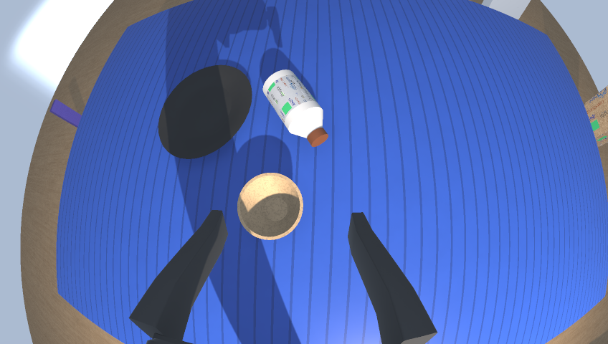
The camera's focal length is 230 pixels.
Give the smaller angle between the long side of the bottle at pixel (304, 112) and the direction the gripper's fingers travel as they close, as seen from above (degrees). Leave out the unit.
59
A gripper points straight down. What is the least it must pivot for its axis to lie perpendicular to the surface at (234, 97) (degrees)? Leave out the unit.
20
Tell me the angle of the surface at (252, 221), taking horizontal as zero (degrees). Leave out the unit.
63
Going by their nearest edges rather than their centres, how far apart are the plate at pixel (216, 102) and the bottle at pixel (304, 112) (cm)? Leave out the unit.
2.7
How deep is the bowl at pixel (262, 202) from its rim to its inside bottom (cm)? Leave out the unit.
4.3
